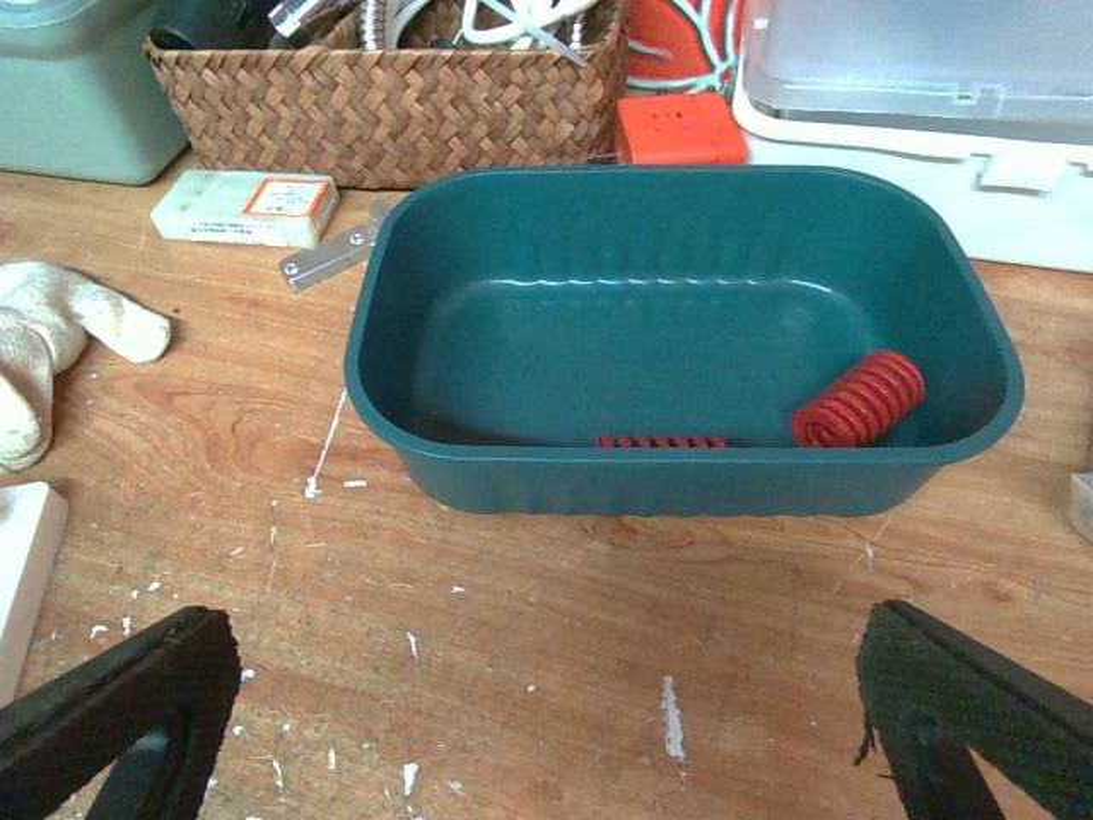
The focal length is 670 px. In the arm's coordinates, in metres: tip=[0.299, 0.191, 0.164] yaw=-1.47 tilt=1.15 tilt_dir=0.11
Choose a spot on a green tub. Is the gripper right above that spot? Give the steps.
Green tub: pixel (683, 472)
Spot straight below the gripper: (559, 802)
Error right in the image ≈ 0.042 m
Error up in the image ≈ 0.088 m
Image right, in the arm's axes = (cos(yaw), sin(yaw)) = (cos(-1.47), sin(-1.47)) = (0.101, -0.995)
Image up, in the arm's axes = (-sin(yaw), cos(yaw)) = (0.995, 0.101)
Move = error right × image right + error up × image up = 0.042 × (0.101, -0.995) + 0.088 × (0.995, 0.101) = (0.092, -0.033) m
Target = tip + move = (0.299, 0.191) + (0.092, -0.033) = (0.391, 0.158) m
Distance to move = √(0.092² + (-0.033)²) = 0.098 m
Lined up (within 0.02 m)? 0.098 ≥ 0.02, so no
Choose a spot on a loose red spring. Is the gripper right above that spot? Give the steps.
Loose red spring: pixel (859, 397)
Spot straight below the gripper: (559, 802)
Error right in the image ≈ 0.124 m
Error up in the image ≈ 0.141 m
Image right, in the arm's axes = (cos(yaw), sin(yaw)) = (cos(-1.47), sin(-1.47)) = (0.101, -0.995)
Image up, in the arm's axes = (-sin(yaw), cos(yaw)) = (0.995, 0.101)
Move = error right × image right + error up × image up = 0.124 × (0.101, -0.995) + 0.141 × (0.995, 0.101) = (0.153, -0.109) m
Target = tip + move = (0.299, 0.191) + (0.153, -0.109) = (0.452, 0.082) m
Distance to move = √(0.153² + (-0.109)²) = 0.188 m
Lined up (within 0.02 m)? 0.188 ≥ 0.02, so no
